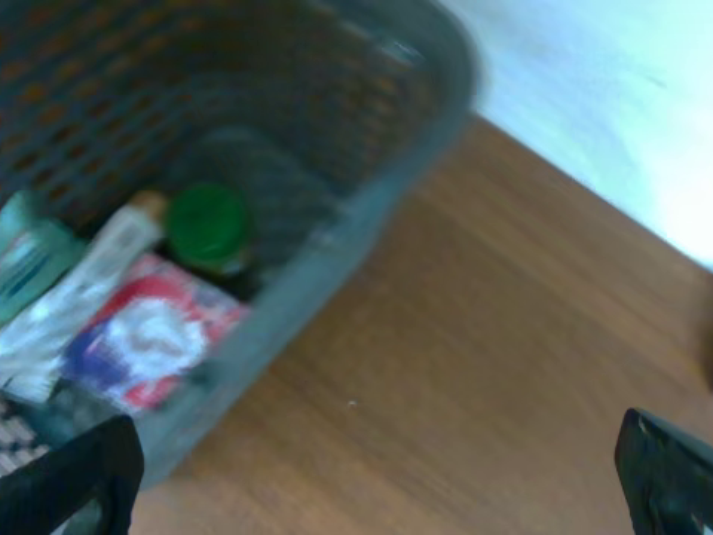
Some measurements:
Q1. Suppose someone pokes the green-capped bottle at (207, 223) so it slides left in the picture; does it go away from the centre or toward the centre of the frame?
A1. away from the centre

Q2. Moving the green-capped bottle at (207, 223) away from the photo's centre by pushing: which side is the pusher on, left or right?
A2. right

